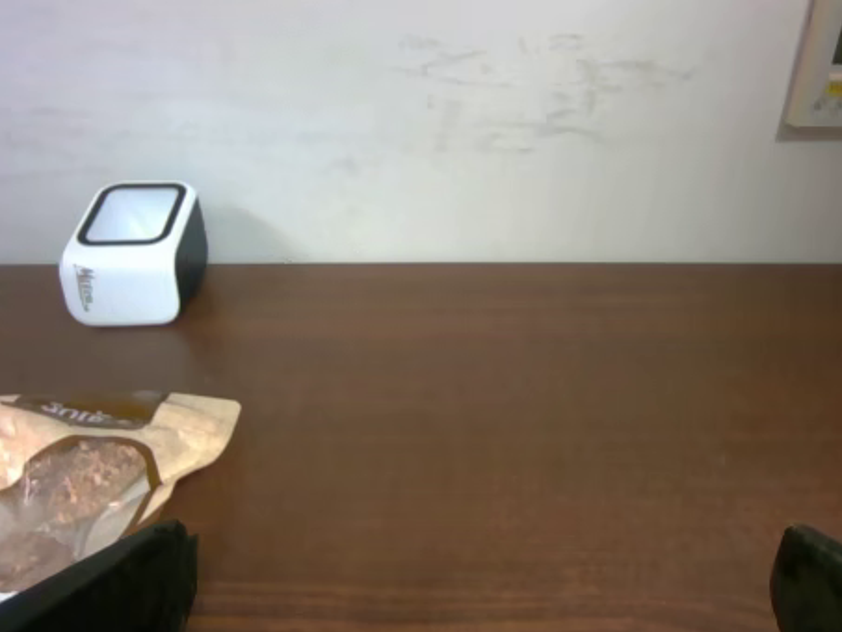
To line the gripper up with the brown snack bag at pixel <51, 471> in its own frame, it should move 217mm to the left and 116mm down.
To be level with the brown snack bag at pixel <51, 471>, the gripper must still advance 170mm.
